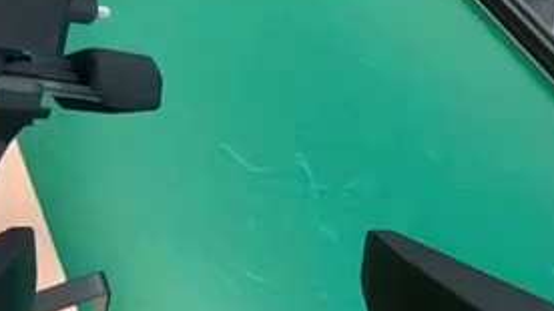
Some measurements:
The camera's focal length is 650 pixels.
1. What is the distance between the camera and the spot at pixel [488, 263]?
541 mm.
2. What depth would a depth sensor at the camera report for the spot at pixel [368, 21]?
653 mm.
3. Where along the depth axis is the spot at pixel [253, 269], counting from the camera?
486 mm.
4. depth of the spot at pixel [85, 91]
295 mm.
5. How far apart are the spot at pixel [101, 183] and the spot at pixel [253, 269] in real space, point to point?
132 mm.
